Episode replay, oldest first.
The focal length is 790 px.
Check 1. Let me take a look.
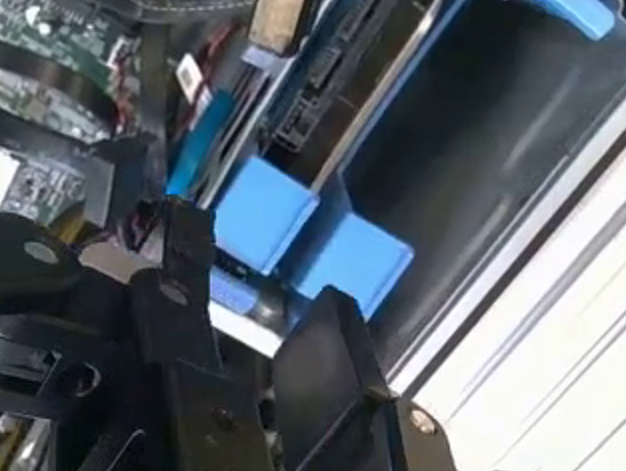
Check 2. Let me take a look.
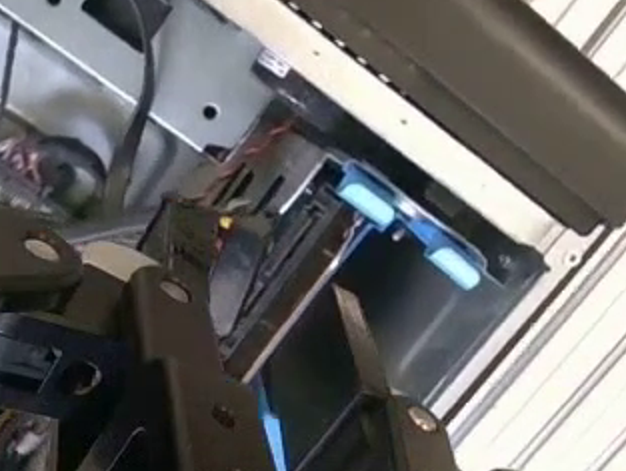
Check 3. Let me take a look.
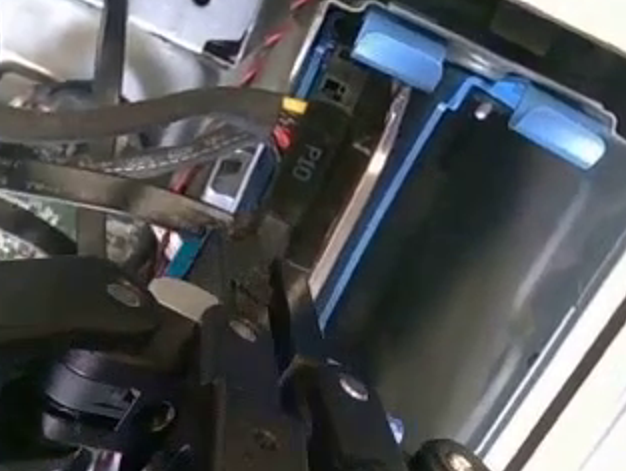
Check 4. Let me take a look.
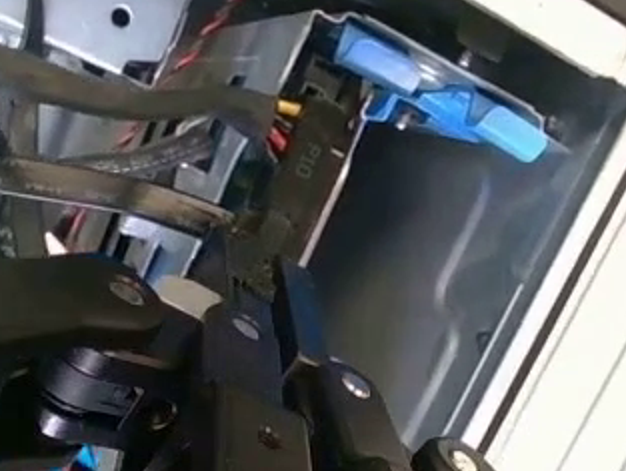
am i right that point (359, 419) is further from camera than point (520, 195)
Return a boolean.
false

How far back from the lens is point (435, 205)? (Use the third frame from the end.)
~0.225 m

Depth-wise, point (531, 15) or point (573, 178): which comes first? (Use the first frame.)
point (573, 178)

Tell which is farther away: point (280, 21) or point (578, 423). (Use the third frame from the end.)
point (578, 423)

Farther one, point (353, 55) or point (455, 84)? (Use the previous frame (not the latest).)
point (455, 84)

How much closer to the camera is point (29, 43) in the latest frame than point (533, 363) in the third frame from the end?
0.240 m

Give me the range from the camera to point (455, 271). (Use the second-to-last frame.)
~0.234 m

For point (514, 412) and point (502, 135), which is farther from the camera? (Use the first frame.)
point (514, 412)

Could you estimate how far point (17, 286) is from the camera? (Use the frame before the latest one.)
~0.098 m

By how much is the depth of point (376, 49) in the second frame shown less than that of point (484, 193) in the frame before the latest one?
0.037 m

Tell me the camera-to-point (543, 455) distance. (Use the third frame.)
~0.353 m

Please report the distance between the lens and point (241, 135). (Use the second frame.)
~0.271 m

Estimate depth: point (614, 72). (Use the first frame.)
~0.208 m

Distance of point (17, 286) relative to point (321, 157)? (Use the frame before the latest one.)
~0.071 m

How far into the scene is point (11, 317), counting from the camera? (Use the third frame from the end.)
~0.098 m

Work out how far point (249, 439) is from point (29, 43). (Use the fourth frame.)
~0.135 m

